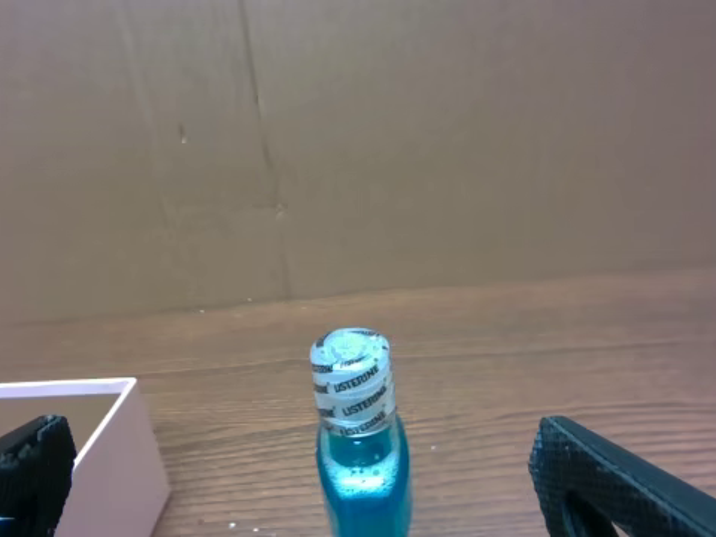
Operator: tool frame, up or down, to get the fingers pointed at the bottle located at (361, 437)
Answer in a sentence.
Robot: It's down.
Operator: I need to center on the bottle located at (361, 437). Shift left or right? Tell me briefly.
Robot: Right, judging by the image.
